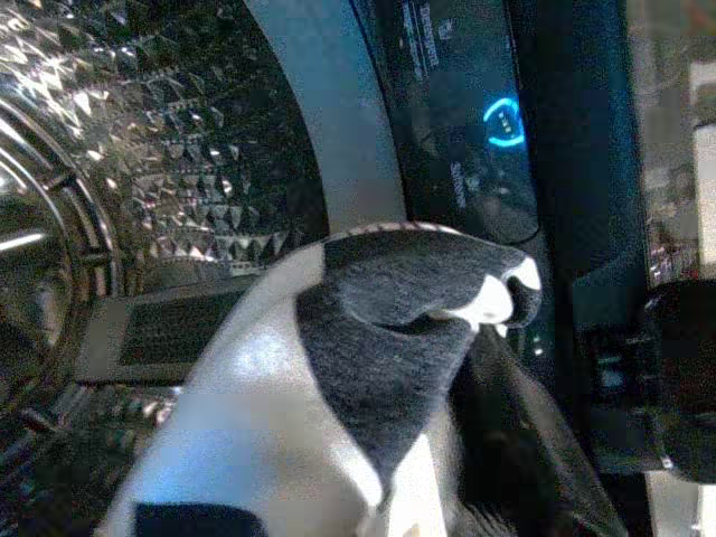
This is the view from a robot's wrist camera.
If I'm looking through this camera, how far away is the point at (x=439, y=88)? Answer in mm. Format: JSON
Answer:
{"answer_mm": 253}
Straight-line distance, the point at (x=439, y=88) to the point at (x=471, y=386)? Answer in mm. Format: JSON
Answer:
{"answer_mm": 219}
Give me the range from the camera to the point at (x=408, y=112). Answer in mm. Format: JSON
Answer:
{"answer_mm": 265}
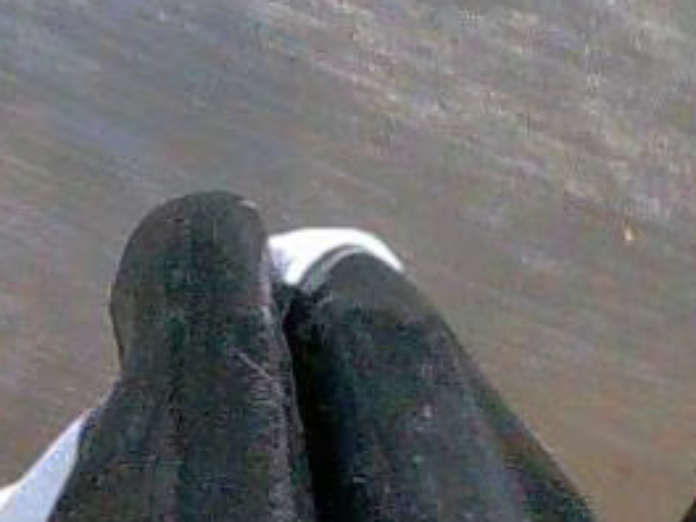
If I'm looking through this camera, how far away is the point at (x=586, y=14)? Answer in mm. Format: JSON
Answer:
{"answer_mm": 183}
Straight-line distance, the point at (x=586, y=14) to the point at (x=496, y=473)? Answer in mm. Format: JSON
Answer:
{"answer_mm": 132}
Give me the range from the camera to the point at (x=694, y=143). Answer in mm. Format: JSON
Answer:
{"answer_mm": 187}
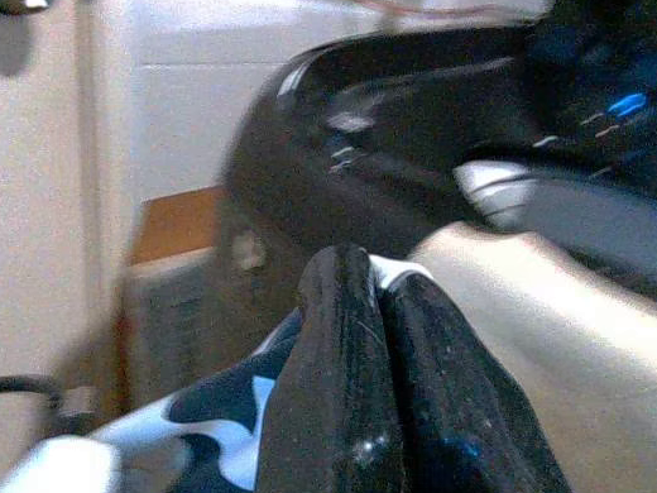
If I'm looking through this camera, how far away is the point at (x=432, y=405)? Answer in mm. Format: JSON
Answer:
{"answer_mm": 63}
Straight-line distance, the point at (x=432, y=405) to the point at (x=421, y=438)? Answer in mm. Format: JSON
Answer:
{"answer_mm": 4}
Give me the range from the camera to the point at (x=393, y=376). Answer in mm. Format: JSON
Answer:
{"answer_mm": 73}
